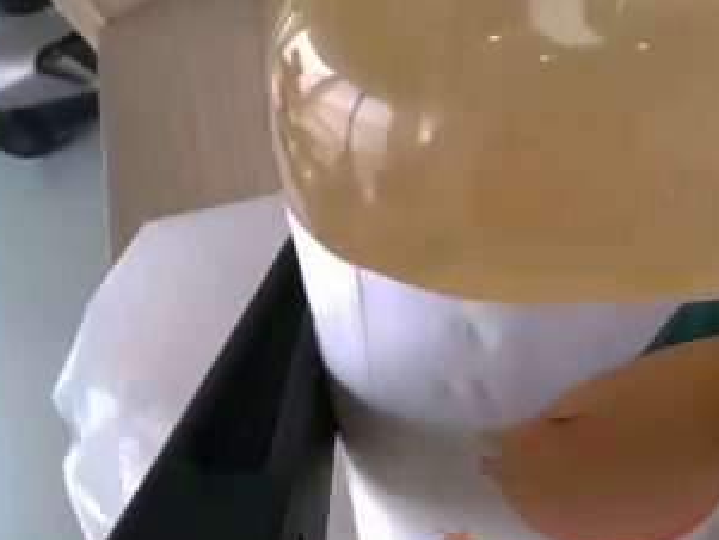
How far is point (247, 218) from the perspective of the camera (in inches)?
9.14

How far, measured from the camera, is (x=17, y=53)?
5.423 feet

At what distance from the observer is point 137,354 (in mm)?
217

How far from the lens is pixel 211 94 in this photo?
1.257ft

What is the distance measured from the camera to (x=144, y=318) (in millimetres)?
221

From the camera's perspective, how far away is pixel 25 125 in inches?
70.48

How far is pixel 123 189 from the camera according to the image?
14.42 inches

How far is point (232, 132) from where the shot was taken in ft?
1.186
